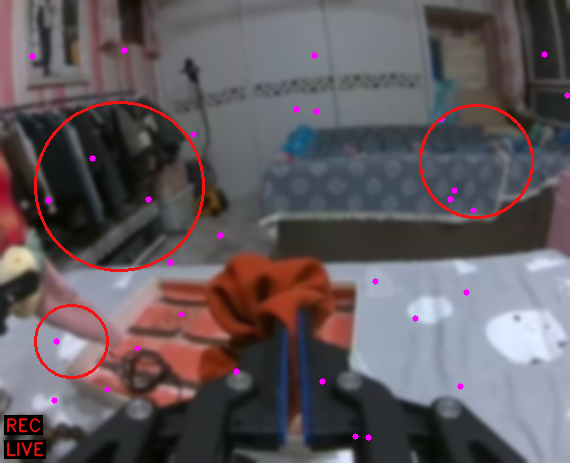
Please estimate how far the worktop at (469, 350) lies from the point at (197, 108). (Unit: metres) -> 3.67 metres
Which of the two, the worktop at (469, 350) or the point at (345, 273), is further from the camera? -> The point at (345, 273)
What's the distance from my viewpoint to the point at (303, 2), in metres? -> 2.77 metres
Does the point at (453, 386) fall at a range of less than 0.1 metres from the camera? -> Nope
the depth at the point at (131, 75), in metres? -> 2.77 metres
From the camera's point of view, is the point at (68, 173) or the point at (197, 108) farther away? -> The point at (197, 108)
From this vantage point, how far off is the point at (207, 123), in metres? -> 3.24 metres
